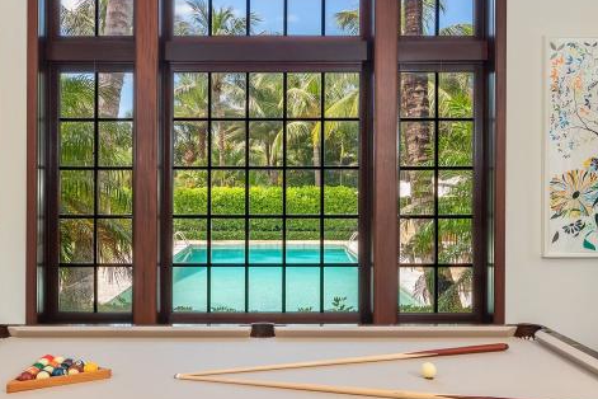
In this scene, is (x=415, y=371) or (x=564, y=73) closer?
(x=415, y=371)

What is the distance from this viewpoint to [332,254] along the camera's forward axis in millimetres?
4424

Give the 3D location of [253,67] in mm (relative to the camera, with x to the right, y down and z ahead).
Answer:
(-306, -852, 4338)

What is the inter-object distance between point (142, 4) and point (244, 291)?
76.6 inches

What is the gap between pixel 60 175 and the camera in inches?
170

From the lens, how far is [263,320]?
14.5 feet

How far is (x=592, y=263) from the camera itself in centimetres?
433

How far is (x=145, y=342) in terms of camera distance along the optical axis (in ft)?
8.68

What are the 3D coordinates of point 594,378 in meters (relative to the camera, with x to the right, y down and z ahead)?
(0.94, 0.57, 2.23)

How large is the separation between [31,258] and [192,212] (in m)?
1.05

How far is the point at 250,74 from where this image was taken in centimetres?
435

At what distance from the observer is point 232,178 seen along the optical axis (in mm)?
4370

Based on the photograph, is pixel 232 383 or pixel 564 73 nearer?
pixel 232 383

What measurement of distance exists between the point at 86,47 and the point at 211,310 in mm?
1888

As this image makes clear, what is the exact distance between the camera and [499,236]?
169 inches

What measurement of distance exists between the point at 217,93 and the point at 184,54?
1.07 feet

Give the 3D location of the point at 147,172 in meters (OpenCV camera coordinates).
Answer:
(-0.96, -0.17, 4.17)

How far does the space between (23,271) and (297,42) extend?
2.27 meters

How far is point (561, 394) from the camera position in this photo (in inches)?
80.7

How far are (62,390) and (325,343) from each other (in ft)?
3.47

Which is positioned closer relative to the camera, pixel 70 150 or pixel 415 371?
pixel 415 371
